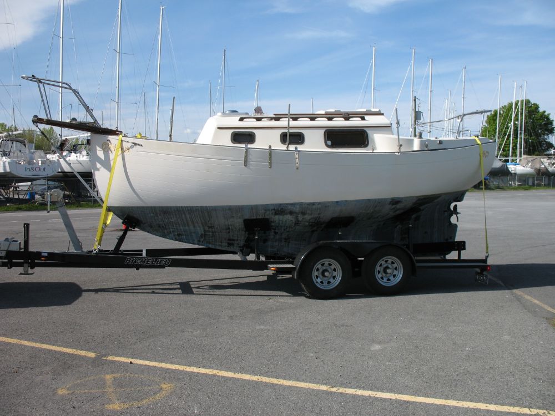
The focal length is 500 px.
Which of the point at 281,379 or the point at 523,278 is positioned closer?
the point at 281,379

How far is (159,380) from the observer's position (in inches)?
177

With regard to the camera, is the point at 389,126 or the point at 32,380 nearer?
the point at 32,380

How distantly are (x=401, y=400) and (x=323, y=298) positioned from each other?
11.1 ft

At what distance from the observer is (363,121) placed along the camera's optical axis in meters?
8.28

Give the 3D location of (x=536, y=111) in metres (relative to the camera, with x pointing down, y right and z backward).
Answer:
(-15.32, 41.19, -79.06)

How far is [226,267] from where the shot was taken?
24.8 ft

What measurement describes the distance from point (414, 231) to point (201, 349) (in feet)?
16.4

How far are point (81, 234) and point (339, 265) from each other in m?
10.1

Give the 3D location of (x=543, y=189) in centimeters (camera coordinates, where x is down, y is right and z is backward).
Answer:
(-195, 2880, -5378)

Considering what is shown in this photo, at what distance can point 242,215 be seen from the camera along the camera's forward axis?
7.77m

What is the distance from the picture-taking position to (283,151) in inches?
295

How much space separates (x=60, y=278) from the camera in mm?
8711

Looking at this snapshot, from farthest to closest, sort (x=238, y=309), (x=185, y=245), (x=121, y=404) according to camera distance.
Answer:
(x=185, y=245)
(x=238, y=309)
(x=121, y=404)

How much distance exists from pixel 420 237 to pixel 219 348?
16.1ft

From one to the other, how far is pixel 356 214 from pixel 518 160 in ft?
212

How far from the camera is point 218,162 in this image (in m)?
7.39

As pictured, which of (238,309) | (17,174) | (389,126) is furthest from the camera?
(17,174)

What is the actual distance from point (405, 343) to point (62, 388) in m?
3.53

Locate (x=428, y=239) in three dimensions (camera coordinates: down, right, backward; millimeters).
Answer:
(576, 2719, -8969)

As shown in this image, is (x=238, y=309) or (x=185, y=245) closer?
(x=238, y=309)

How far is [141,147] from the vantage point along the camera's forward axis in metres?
7.46

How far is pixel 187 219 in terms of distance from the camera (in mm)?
7805
